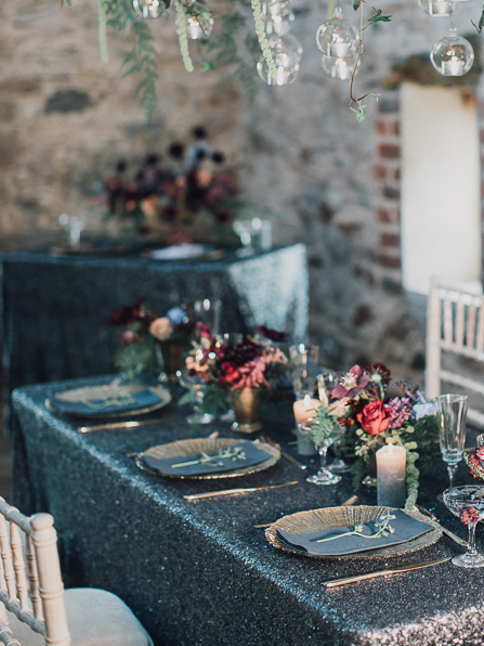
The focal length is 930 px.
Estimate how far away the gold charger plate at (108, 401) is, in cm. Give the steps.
Edge pixels: (50, 408), (171, 394)
True span parallel to the image plane ≈ 32.7 cm
Apparent span = √((171 - 50)² + (408 - 394)²) = 122 px
Distance = focal length · true span / apparent span = 930 · 32.7 / 122 = 249.3 cm
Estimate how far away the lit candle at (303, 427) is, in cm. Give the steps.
Edge pixels: (307, 394), (303, 455)
True span parallel to the image plane ≈ 12.7 cm
Apparent span = √((307 - 303)² + (455 - 394)²) = 61 px
Distance = focal length · true span / apparent span = 930 · 12.7 / 61 = 193.6 cm
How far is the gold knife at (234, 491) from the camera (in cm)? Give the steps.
Edge pixels: (184, 499), (295, 483)
True span parallel to the image plane ≈ 22.0 cm
Apparent span = √((295 - 184)² + (499 - 483)²) = 112 px
Distance = focal length · true span / apparent span = 930 · 22.0 / 112 = 182.7 cm
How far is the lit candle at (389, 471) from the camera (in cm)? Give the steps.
Edge pixels: (390, 442), (390, 506)
True span parallel to the image plane ≈ 11.8 cm
Apparent span = 506 - 442 = 64 px
Distance = focal length · true span / apparent span = 930 · 11.8 / 64 = 171.5 cm
